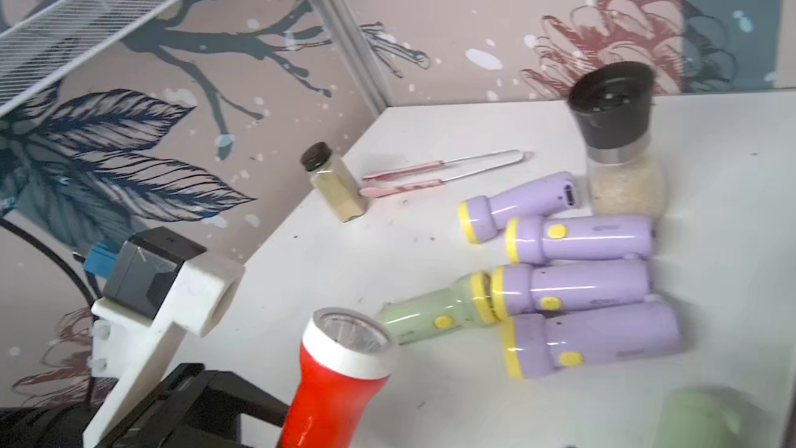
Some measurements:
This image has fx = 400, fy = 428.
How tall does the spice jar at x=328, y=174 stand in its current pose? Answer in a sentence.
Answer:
In this pose, the height of the spice jar at x=328, y=174 is 104 mm.
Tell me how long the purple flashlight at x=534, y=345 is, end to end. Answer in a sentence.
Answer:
From one end to the other, the purple flashlight at x=534, y=345 is roughly 118 mm.
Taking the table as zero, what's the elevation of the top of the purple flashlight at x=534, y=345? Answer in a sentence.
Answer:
Measured up from the table, the highest point of the purple flashlight at x=534, y=345 is at 45 mm.
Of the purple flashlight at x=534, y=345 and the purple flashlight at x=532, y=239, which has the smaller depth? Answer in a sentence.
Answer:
From the camera's viewpoint, the closer of the purple flashlight at x=534, y=345 and the purple flashlight at x=532, y=239 is the purple flashlight at x=534, y=345.
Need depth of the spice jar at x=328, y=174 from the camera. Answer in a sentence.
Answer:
The estimated depth of the spice jar at x=328, y=174 from the camera is 540 mm.
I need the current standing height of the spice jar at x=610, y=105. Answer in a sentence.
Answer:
In this pose, the height of the spice jar at x=610, y=105 is 129 mm.
